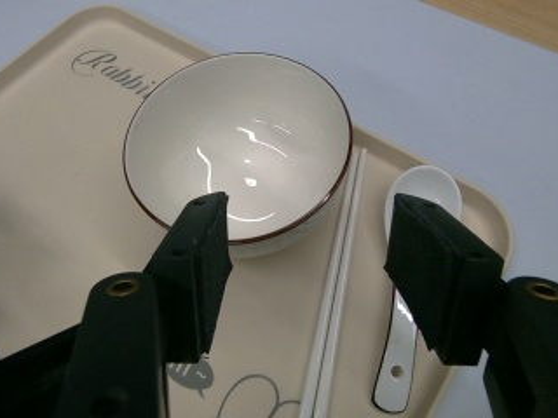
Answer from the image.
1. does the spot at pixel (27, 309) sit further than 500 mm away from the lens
nope
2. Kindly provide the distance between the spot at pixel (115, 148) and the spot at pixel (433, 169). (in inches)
Roughly 8.4 in.
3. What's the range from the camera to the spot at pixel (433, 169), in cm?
It's roughly 22.3 cm from the lens.
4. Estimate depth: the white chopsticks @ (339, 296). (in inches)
8.5 in.
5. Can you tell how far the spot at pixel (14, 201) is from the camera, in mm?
Estimated at 256 mm.
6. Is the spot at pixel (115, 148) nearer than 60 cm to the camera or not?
yep
